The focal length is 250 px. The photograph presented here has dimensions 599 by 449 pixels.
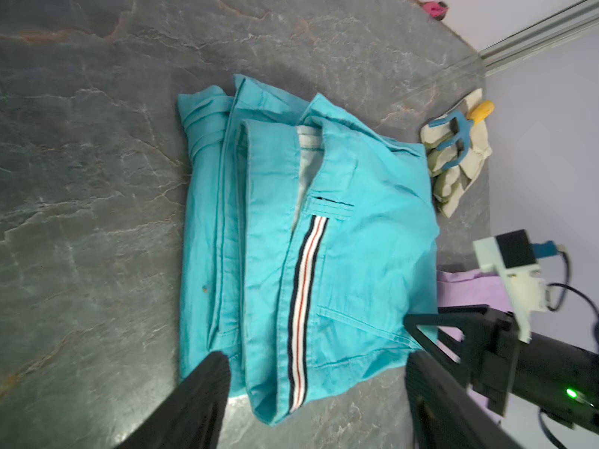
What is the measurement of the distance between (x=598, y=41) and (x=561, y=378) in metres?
0.558

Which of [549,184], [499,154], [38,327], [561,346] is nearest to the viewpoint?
[38,327]

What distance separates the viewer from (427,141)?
0.364 metres

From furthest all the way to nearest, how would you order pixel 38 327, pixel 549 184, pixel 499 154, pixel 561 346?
pixel 499 154
pixel 549 184
pixel 561 346
pixel 38 327

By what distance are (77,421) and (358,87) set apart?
1.169 feet

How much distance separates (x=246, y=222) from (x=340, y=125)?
4.28 inches

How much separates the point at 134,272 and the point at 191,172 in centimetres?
7.5

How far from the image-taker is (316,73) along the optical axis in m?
0.257

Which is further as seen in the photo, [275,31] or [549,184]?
[549,184]

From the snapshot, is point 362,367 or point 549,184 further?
point 549,184

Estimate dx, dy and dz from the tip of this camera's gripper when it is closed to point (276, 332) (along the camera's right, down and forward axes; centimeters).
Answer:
(-2.2, 2.7, 9.7)

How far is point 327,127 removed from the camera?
7.81 inches

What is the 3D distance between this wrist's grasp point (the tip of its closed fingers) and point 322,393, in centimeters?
15.5

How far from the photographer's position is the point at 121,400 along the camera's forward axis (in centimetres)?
17.0

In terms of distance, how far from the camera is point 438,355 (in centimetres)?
23.3

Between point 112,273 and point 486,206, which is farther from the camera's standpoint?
point 486,206

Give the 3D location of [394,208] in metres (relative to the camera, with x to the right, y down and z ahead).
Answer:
(0.099, -0.016, 0.256)

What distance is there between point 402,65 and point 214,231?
0.337 meters

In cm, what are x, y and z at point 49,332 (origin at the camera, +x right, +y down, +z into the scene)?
(-14.1, 5.7, 15.2)

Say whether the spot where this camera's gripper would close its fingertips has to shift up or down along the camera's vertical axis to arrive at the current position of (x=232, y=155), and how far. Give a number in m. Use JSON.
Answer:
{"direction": "up", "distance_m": 0.095}

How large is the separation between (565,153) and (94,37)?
27.11 inches

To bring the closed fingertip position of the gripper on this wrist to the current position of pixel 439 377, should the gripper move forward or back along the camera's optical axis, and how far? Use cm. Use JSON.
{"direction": "back", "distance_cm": 2.4}

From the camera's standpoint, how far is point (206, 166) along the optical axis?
173 mm

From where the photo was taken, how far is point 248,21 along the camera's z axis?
0.709ft

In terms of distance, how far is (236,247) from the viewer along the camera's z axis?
0.601ft

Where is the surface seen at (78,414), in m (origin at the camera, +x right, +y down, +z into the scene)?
(-0.131, 0.106, 0.159)

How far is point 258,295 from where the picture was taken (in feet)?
0.604
